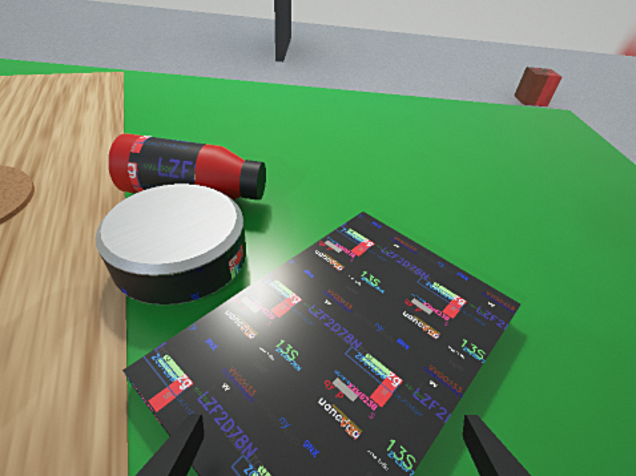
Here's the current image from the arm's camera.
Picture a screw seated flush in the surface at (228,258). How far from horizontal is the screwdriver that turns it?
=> about 1°
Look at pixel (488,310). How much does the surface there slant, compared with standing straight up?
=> about 90°
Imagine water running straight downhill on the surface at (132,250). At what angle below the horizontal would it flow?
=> about 0°
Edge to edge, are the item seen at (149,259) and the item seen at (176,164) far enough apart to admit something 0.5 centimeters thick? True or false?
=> true
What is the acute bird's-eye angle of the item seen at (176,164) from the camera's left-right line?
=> about 8°
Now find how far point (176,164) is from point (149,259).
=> about 9.4 centimeters
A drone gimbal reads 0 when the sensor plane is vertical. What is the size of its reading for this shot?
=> about 42°
